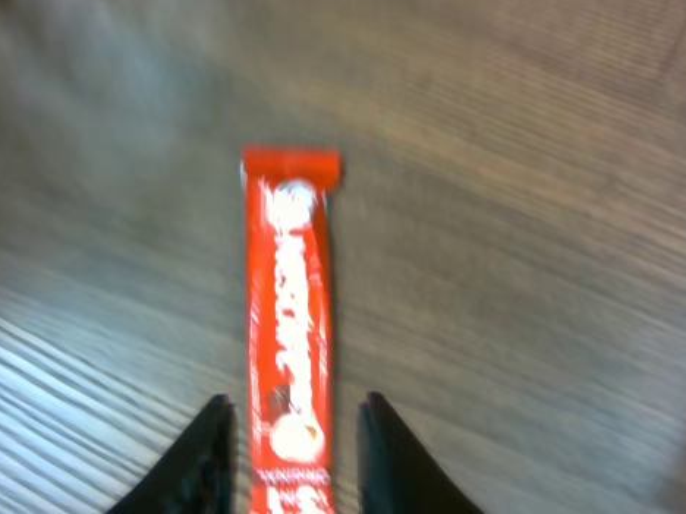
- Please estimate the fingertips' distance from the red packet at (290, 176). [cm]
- Estimated at 10.1 centimetres.
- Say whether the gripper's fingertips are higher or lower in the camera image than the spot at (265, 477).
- In the camera image, the gripper's fingertips appear higher than the spot at (265, 477).
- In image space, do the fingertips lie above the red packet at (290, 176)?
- No.
